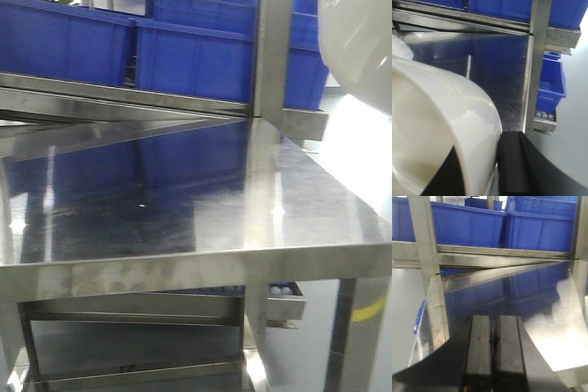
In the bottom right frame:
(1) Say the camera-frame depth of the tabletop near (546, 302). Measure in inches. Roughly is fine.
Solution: 19 in
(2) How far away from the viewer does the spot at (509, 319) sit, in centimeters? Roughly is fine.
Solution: 11 cm
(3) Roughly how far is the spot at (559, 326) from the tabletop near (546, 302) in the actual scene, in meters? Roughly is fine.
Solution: 0.11 m
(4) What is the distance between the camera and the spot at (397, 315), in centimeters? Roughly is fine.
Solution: 184 cm
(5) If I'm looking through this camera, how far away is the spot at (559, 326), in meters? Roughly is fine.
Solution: 0.39 m
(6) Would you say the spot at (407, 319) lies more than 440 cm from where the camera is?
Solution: No
